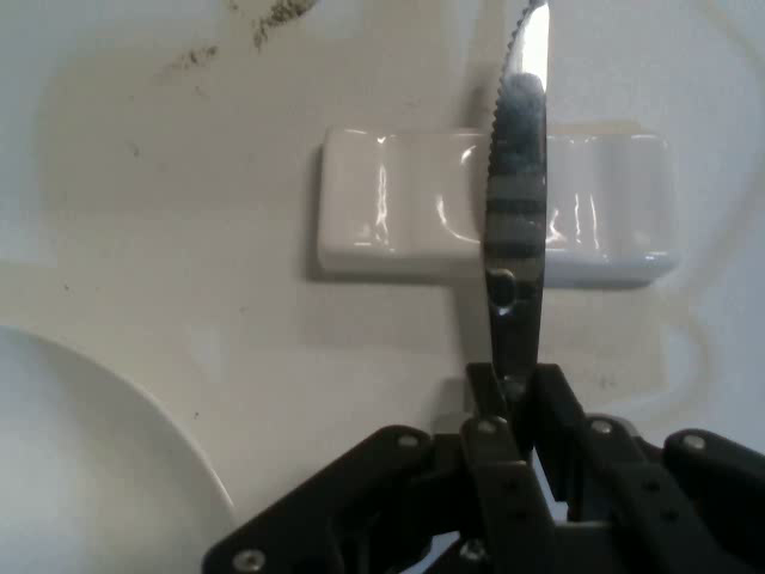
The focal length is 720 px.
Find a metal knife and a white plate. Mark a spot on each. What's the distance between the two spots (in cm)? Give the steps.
Metal knife: pixel (516, 191), depth: about 19.2 cm
White plate: pixel (108, 490), depth: about 18.8 cm
Offset across the image: about 13.2 cm
Depth offset = 19.2 - 18.8 = 0.4 cm
Straight-line distance = sqrt(offset across the image^2 + depth offset^2) = sqrt(13.2^2 + 0.4^2) = 13.2 cm
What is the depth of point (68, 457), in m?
0.190
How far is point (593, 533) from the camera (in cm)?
10.7
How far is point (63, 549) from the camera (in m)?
0.187
